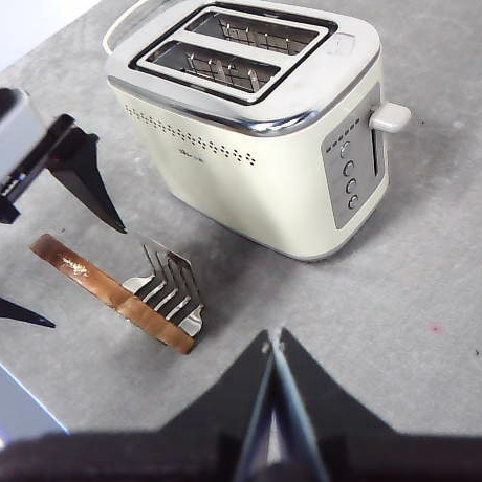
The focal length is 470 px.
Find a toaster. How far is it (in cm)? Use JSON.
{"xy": [255, 115], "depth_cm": 34.7}
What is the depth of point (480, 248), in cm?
44.5
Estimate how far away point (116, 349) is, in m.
0.471
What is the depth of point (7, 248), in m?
0.598
